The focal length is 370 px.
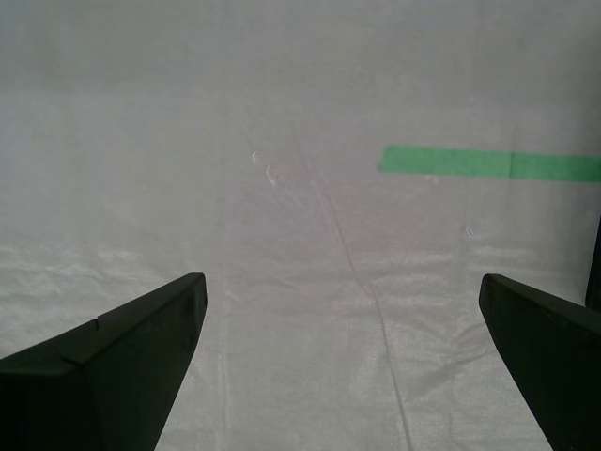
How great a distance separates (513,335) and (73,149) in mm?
274

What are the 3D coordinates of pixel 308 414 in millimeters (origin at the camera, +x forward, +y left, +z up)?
(279, 0, -142)

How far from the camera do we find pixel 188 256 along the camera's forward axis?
260mm

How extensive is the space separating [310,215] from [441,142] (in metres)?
0.106

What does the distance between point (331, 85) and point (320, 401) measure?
230mm

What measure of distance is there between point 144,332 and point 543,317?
0.279ft

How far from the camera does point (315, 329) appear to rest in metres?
0.271

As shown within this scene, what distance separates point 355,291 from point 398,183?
0.275ft

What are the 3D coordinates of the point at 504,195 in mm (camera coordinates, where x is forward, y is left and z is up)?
(267, -143, 24)

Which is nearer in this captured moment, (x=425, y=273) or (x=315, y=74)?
(x=315, y=74)

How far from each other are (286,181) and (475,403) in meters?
0.224

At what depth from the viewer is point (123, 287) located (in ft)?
0.851

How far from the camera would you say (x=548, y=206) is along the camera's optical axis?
270mm

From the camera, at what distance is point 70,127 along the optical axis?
246 mm

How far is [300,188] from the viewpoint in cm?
25.9

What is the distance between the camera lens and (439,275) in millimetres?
271

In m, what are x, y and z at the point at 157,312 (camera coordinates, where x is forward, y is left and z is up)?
(0.079, 0.032, -0.018)

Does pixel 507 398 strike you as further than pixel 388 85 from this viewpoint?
Yes

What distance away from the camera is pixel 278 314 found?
10.57 inches

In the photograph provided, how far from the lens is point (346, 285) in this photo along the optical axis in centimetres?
26.9

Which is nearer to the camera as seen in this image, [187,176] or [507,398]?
[187,176]
